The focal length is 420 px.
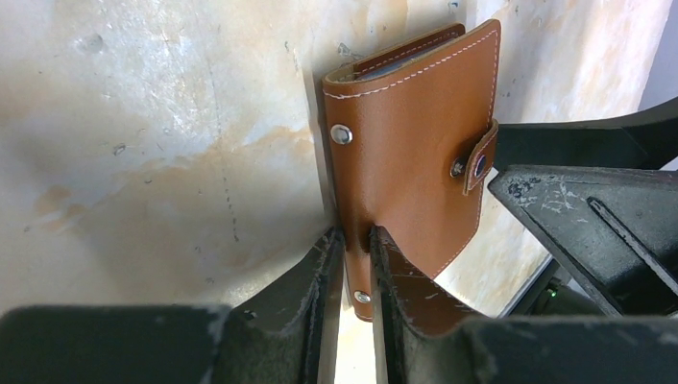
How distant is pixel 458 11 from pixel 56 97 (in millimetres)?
136

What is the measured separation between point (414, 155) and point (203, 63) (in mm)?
77

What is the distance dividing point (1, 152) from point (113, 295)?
0.042m

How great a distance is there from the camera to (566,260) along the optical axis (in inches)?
6.23

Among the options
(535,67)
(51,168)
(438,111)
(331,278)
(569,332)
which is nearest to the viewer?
(569,332)

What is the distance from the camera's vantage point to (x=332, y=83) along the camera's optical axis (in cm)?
11.5

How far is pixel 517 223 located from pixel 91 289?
0.273 metres

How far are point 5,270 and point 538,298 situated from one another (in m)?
0.411

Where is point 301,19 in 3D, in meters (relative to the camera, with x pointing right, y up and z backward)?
(-0.010, 0.046, -0.109)

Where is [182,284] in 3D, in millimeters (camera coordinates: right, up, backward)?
(-42, -25, -114)

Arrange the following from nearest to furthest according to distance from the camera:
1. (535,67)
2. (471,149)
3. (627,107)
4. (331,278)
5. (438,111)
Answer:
(331,278), (438,111), (471,149), (535,67), (627,107)

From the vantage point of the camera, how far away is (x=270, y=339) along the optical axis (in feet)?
0.140

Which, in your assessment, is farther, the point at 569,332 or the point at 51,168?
the point at 51,168

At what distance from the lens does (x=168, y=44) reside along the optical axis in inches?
3.49

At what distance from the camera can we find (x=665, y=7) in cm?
39.1

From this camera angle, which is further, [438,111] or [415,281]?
[438,111]

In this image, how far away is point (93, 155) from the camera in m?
0.087

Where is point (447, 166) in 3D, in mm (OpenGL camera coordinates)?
(43, 10, -162)

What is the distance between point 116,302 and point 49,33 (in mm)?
62

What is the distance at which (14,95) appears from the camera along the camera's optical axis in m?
0.074

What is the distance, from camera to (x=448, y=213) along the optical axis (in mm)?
179

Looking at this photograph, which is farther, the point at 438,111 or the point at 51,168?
the point at 438,111

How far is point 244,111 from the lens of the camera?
0.353 ft
